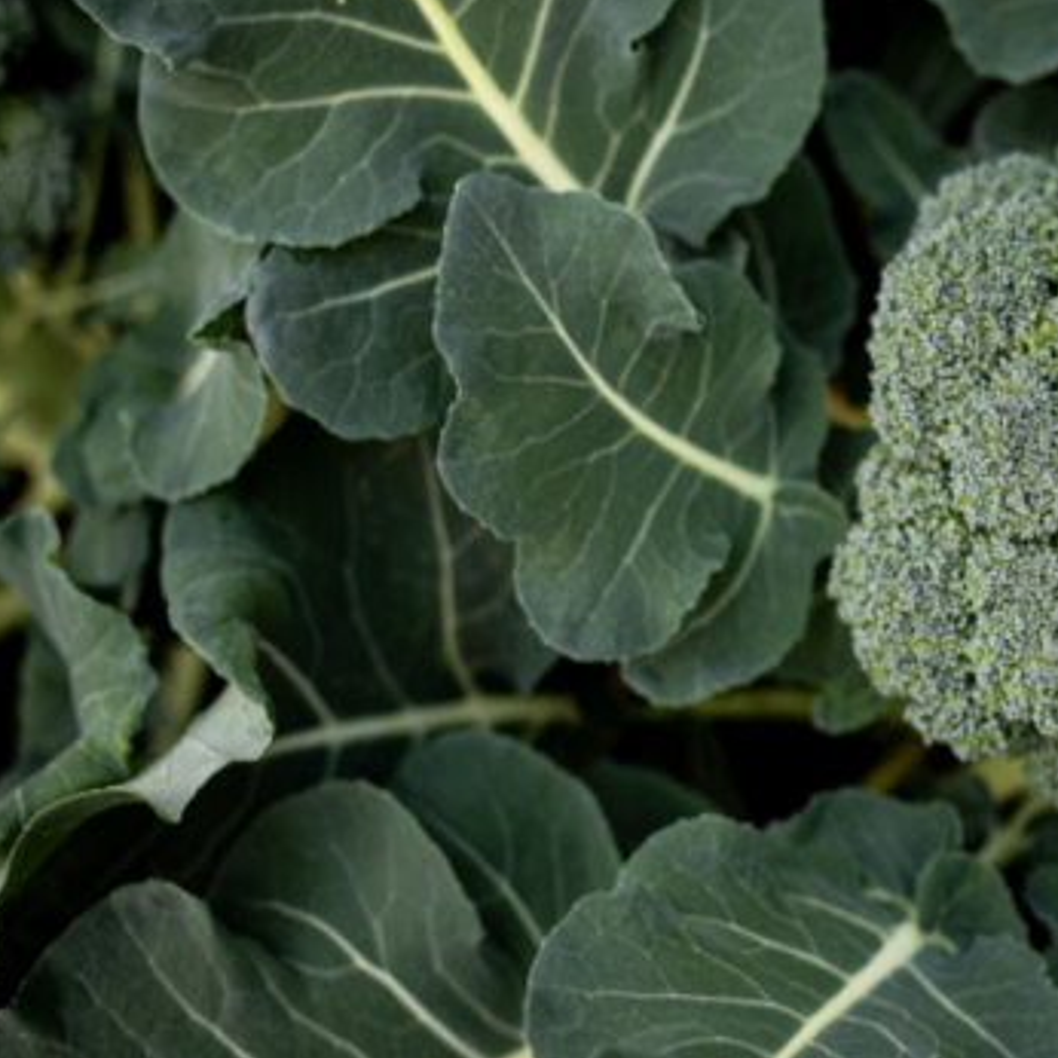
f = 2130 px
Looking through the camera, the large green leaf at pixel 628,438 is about 0.48 meters away.
